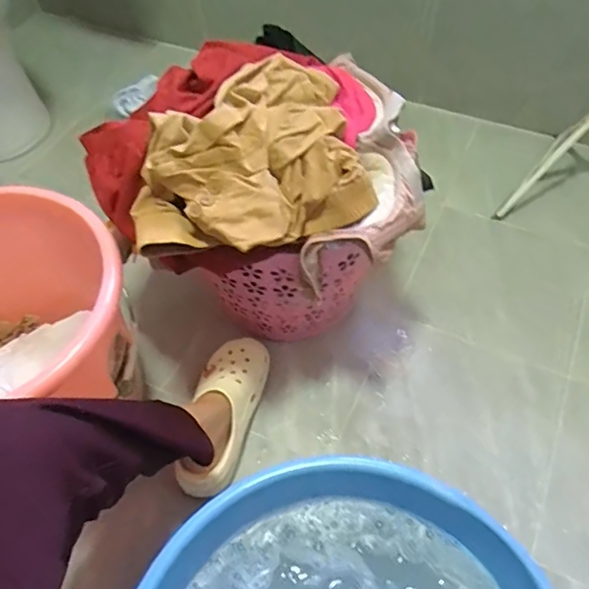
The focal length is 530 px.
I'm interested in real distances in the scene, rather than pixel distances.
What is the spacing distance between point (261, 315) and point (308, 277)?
19.4 centimetres

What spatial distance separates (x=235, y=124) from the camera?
609 millimetres

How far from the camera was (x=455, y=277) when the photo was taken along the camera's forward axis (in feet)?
3.259

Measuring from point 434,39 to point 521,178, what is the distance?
36.9cm

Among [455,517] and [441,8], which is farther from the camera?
[441,8]

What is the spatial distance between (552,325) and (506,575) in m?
0.445

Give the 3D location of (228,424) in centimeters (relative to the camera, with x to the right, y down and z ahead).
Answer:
(-9.7, 18.9, 78.0)

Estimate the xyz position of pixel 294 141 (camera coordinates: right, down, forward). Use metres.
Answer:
(0.000, -0.184, 0.642)

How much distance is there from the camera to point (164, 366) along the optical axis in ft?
3.042

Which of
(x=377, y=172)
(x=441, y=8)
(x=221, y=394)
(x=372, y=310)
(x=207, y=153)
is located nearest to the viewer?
(x=207, y=153)

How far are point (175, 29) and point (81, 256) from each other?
0.963 meters

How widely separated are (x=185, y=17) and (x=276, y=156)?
108.3 cm

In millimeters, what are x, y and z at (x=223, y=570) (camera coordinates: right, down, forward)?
(-88, 338, 656)

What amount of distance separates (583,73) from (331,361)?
0.825 meters

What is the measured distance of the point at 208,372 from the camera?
84.5cm

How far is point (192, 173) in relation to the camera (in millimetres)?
614

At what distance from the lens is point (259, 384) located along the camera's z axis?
2.797ft

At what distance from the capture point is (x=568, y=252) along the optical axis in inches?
38.90

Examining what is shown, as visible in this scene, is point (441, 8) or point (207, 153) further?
point (441, 8)

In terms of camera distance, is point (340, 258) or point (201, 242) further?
point (340, 258)

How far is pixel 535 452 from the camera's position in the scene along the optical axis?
0.810 metres

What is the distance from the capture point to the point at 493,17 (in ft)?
3.720

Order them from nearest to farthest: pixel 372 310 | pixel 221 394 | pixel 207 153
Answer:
1. pixel 207 153
2. pixel 221 394
3. pixel 372 310
